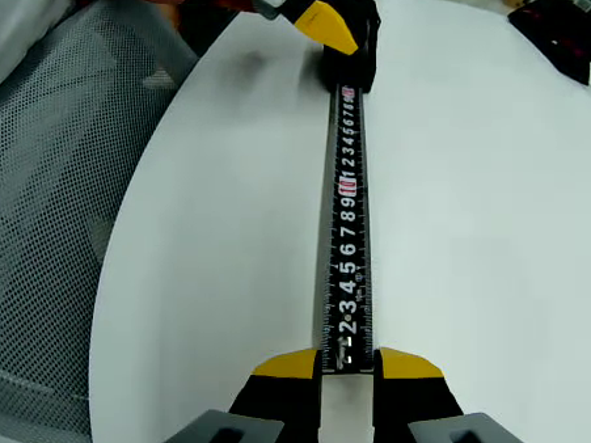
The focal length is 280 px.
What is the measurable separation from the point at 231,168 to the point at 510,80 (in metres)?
0.321

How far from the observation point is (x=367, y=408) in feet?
0.383

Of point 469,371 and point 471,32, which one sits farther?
point 471,32

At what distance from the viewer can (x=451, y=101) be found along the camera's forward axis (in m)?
0.209

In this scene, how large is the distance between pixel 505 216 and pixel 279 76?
239 millimetres

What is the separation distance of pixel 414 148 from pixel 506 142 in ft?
0.304

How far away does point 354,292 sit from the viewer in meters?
0.123

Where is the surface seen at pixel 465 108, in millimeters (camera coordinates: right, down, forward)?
(152, -105, 204)

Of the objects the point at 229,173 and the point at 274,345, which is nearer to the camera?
the point at 274,345

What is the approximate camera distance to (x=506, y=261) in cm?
13.8

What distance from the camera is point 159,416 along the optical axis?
0.126 metres

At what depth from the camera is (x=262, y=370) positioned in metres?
0.088

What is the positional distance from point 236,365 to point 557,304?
20.7 cm

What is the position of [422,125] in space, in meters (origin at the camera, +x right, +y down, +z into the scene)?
(0.101, -0.079, 0.198)

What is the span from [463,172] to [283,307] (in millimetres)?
155

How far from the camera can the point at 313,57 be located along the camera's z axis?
0.867 ft

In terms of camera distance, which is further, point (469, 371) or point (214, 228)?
point (214, 228)

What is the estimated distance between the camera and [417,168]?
0.179m

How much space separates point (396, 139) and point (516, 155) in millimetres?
110

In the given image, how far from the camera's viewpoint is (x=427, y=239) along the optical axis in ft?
0.508

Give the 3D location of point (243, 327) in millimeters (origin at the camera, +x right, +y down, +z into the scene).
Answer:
(-31, 59, 147)

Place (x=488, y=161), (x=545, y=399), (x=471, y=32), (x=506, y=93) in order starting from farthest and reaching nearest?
1. (x=471, y=32)
2. (x=506, y=93)
3. (x=488, y=161)
4. (x=545, y=399)

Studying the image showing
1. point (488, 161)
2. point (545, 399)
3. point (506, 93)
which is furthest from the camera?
point (506, 93)
